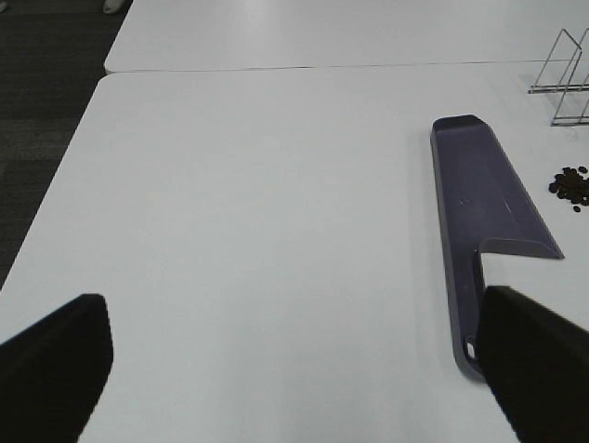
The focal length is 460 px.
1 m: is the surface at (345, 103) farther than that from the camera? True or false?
False.

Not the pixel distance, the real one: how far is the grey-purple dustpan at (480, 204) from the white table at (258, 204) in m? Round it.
Close to 0.24 m.

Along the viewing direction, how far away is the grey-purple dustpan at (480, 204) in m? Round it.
I'd estimate 0.50 m.

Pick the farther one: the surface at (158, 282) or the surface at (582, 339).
The surface at (158, 282) is further away.

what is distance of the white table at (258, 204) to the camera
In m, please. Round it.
0.50 m.

